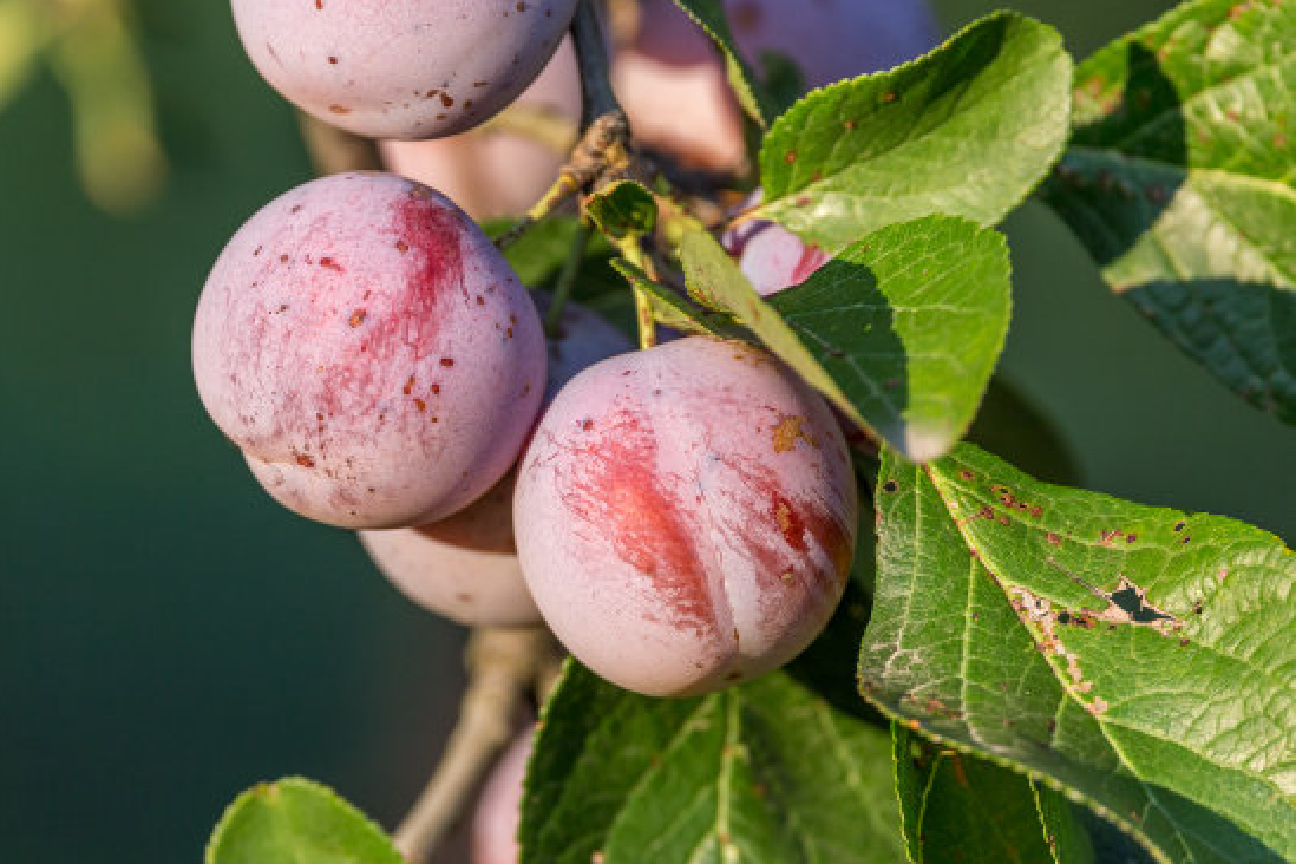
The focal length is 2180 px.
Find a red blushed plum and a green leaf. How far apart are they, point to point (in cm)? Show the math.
Red blushed plum: pixel (685, 518), depth ≈ 25.4 cm
Green leaf: pixel (884, 324), depth ≈ 23.9 cm
Gap in the image plane ≈ 3.0 cm
Depth gap = 25.4 - 23.9 = 1.5 cm
Straight-line distance = √(gap in the image plane² + depth gap²) = √(3.0² + 1.5²) = 3.4 cm
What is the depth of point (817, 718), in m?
0.310
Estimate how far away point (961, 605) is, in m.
0.260
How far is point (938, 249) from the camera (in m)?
0.245
